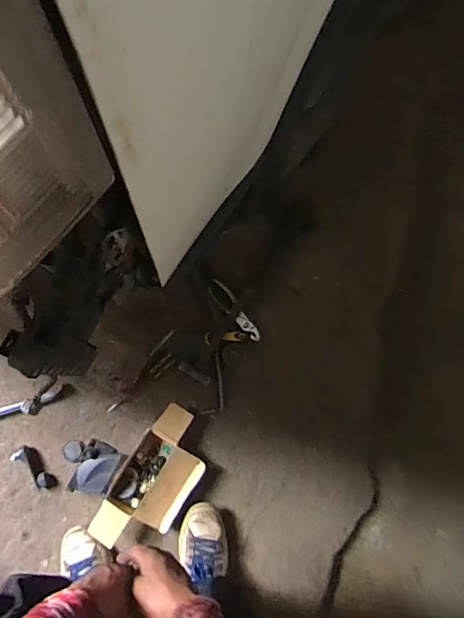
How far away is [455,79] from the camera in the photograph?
1.296m

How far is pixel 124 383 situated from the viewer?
3.340 feet

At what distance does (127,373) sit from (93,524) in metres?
0.328

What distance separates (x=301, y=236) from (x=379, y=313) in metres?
0.301

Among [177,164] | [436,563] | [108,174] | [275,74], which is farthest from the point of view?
[436,563]

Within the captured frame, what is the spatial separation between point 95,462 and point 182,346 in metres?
0.330

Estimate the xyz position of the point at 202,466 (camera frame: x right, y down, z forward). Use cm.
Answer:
(-6.7, 35.9, 96.7)

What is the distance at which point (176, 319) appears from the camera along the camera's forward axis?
103.6 cm

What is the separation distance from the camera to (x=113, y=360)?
102.5 centimetres

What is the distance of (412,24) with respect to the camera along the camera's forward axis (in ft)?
4.302

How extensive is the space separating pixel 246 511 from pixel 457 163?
1249 millimetres

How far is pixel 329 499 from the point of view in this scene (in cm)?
99.9

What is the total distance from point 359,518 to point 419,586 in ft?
0.604

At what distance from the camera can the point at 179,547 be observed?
92.6 cm

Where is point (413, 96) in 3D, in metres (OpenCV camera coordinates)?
(0.566, -0.662, 1.318)

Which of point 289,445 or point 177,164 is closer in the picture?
point 177,164

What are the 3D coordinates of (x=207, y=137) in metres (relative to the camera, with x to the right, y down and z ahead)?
(-0.034, -0.242, 0.596)

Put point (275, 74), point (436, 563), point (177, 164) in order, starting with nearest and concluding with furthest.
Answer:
1. point (275, 74)
2. point (177, 164)
3. point (436, 563)

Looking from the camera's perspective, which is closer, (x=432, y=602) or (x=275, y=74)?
(x=275, y=74)

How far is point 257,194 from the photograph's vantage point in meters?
1.154

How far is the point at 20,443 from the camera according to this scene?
3.228 feet

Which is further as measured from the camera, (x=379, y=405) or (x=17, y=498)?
(x=379, y=405)

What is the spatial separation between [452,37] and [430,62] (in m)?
0.081
